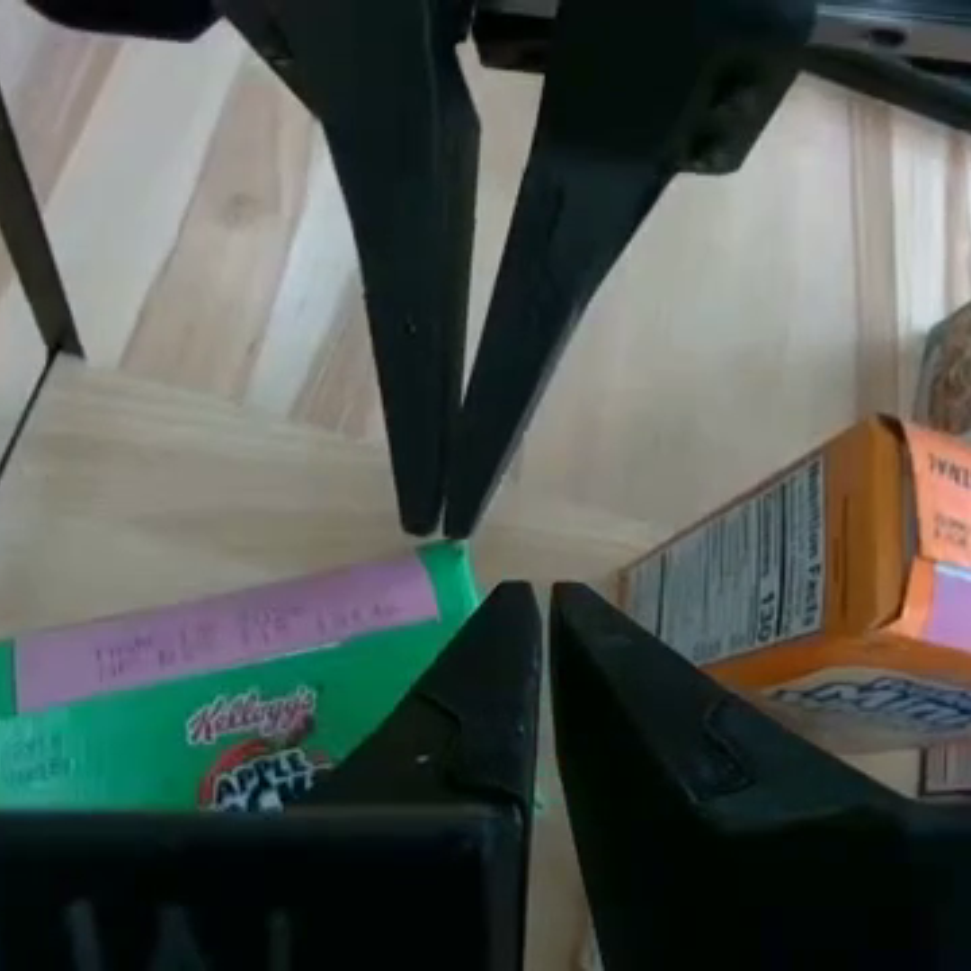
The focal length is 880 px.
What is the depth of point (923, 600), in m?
0.146
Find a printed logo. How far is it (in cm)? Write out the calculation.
Location: (244, 713)
Endpoints: (188, 720), (314, 708)
Apparent size = sqrt((314 - 188)^2 + (720 - 708)^2) = 127 px
Real size ≈ 1.6 cm
Depth = focal length * real size / apparent size = 880 * 1.6 / 127 = 11.1 cm
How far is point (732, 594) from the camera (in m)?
0.197
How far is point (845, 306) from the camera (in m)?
0.391
